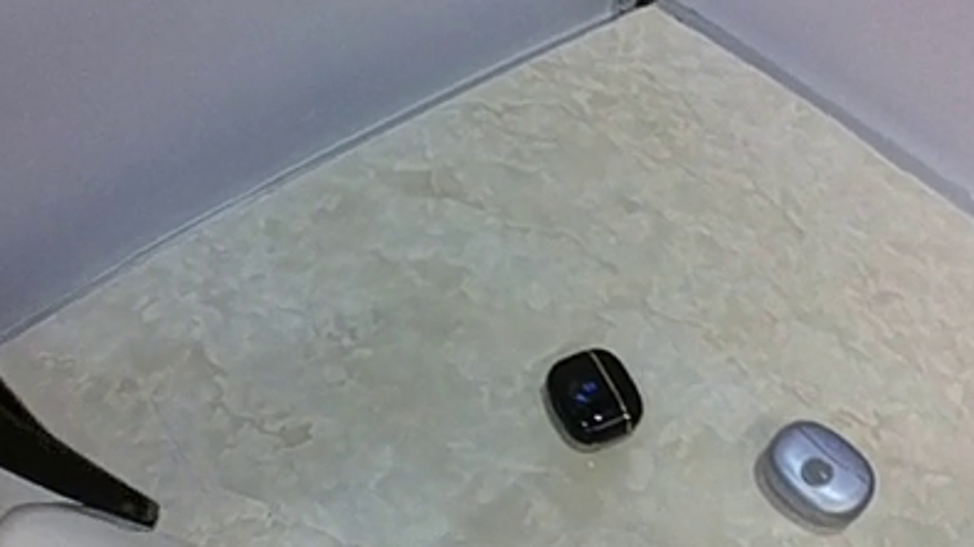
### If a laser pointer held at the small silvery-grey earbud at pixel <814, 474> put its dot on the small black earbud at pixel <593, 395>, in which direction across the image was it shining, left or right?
left

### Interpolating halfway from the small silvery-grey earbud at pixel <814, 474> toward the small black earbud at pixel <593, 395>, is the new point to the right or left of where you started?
left

